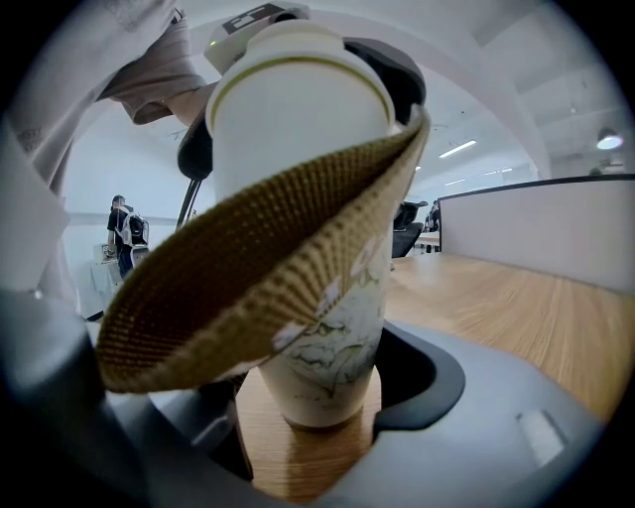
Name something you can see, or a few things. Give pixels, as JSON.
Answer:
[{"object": "woven brown strap", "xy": [268, 268]}, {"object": "white bottle", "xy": [322, 327]}]

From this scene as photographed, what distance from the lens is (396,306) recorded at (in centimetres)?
20.9

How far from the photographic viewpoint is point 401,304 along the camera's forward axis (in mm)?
213

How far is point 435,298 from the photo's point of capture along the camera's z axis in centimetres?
21.1

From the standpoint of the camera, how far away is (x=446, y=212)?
530mm

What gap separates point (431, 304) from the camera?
196 millimetres

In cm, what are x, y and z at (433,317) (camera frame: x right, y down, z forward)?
(15.7, 9.4, 16.4)

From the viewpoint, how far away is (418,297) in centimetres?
22.5

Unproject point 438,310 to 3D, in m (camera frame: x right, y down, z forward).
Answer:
(0.177, 0.091, 0.176)

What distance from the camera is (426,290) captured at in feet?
0.804

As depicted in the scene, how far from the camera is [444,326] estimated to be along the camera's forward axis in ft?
0.457
